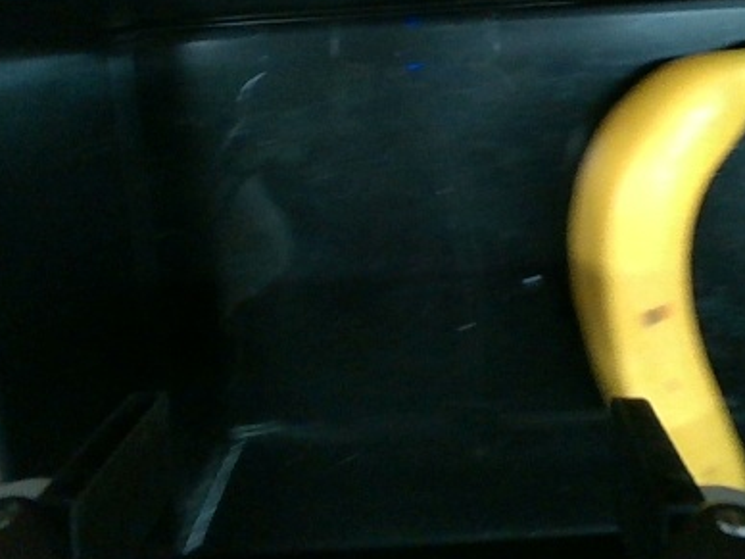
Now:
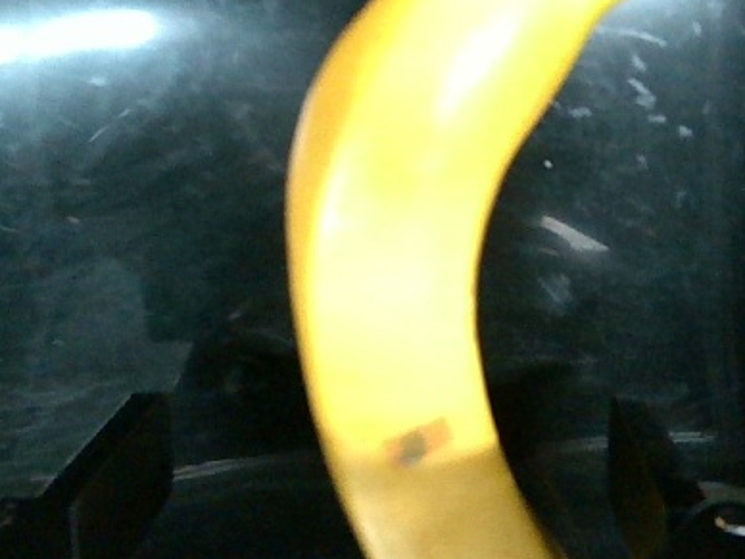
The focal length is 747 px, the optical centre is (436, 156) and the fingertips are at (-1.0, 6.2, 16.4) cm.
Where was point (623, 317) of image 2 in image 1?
out of view
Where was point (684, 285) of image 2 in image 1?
out of view
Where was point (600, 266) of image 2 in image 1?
[735, 234]
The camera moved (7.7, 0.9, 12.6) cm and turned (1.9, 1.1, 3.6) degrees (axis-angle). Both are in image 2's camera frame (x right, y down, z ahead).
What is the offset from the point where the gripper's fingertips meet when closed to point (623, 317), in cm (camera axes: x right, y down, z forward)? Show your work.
Same point in image 1: out of view, so can't triangulate
Depth ≈ 16.9 cm
Right of the camera = (x - centre x) · depth / focal length = (623 - 436) · 16.9 / 747 = 4.2 cm
Down from the camera = (y - centre y) · depth / focal length = (317 - 156) · 16.9 / 747 = 3.6 cm
Offset = (right, down, depth) - fingertips = (4.2, 3.6, 16.9) - (-1.0, 6.2, 16.4) = (5.2, -2.6, 0.5) cm
Between the fingers? no
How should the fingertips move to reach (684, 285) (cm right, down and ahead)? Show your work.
Same point in image 1: out of view, so can't triangulate
Depth ≈ 16.8 cm
Right of the camera = (x - centre x) · depth / focal length = (684 - 436) · 16.8 / 747 = 5.6 cm
Down from the camera = (y - centre y) · depth / focal length = (285 - 156) · 16.8 / 747 = 2.9 cm
Offset = (right, down, depth) - fingertips = (5.6, 2.9, 16.8) - (-1.0, 6.2, 16.4) = (6.6, -3.3, 0.4) cm
Between the fingers? no
